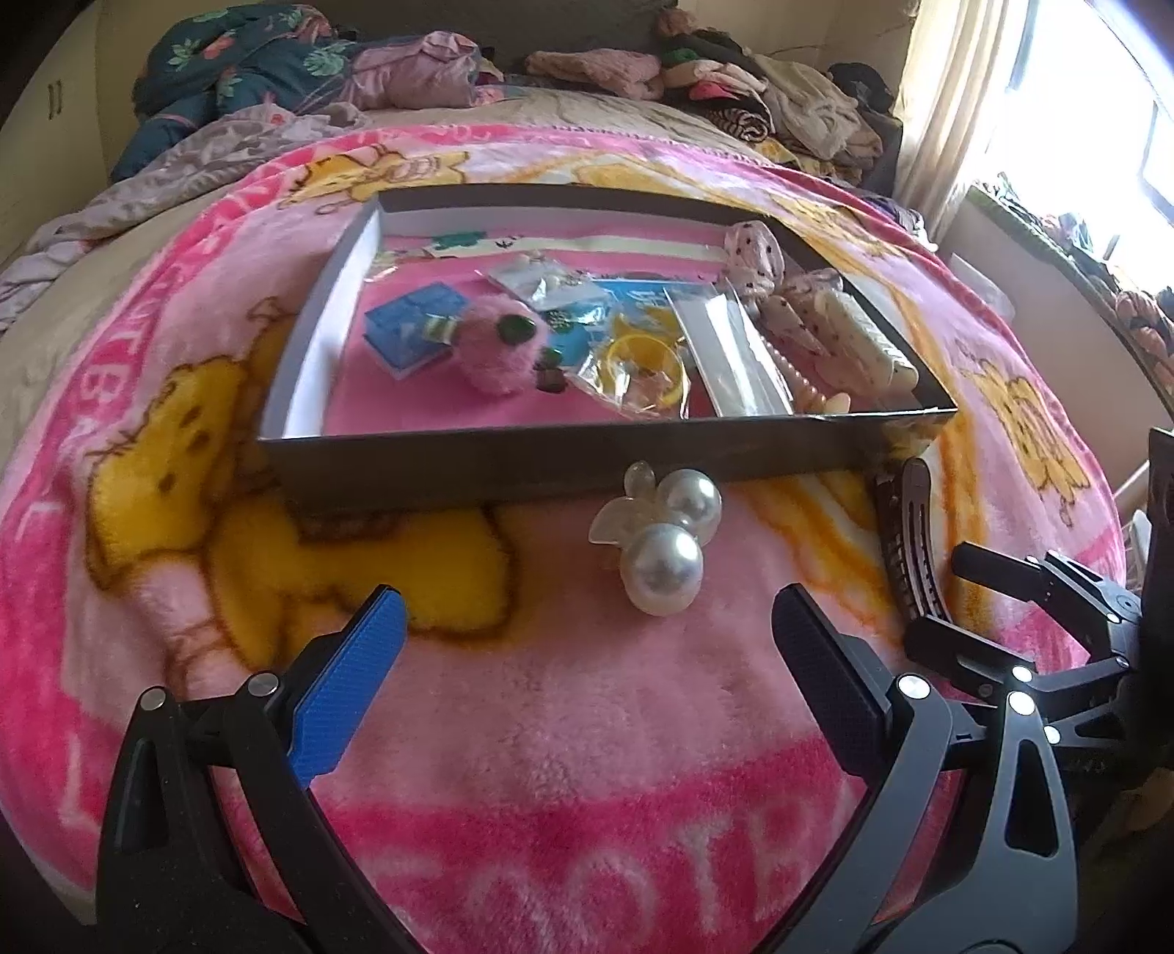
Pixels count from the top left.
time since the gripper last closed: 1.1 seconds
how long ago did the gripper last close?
it last closed 1.1 seconds ago.
Which one's further back, the pearl hair clip at pixel (660, 547) or the pink pompom at pixel (499, 351)?
The pink pompom.
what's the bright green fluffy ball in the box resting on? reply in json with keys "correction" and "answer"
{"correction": "the fluffy ball is pink, not bright green", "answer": "the pink bottom of the box"}
How broad is the pink pompom at pixel (499, 351)?
Around 3.4 cm.
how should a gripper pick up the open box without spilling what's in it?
grip a side wall, keep it level
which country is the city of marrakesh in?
morocco
I want to know how far the pink cartoon blanket at pixel (558, 734) is from the camera.
Around 11.5 cm.
If I'm looking through this camera, how far away is the dark shallow box at pixel (571, 458)?
Around 13.7 cm.
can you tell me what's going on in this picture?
a gripper faces an open box of small trinkets and plastic packets on a cartoon-print blanket on a bed, with piles of cloth behind it and a bright window on the right.
